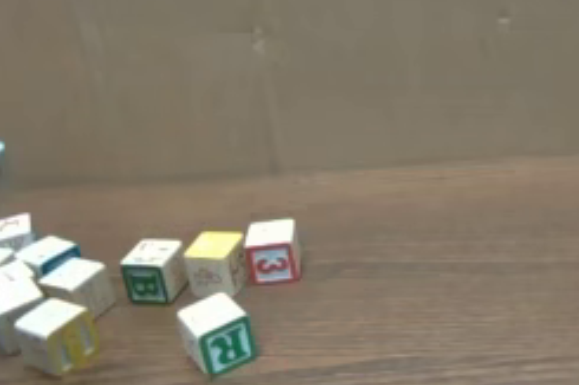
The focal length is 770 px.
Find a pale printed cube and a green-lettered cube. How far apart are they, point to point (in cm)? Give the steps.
Pale printed cube: at (76, 284), depth ≈ 46.3 cm
Green-lettered cube: at (213, 320), depth ≈ 40.8 cm
Difference across the image ≈ 9.4 cm
Depth difference = 46.3 − 40.8 = 5.5 cm
Total distance = √(difference across the image² + depth difference²) = √(9.4² + 5.5²) = 10.9 cm
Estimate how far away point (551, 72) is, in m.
0.579
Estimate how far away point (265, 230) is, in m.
0.494
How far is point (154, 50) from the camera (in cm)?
61.8
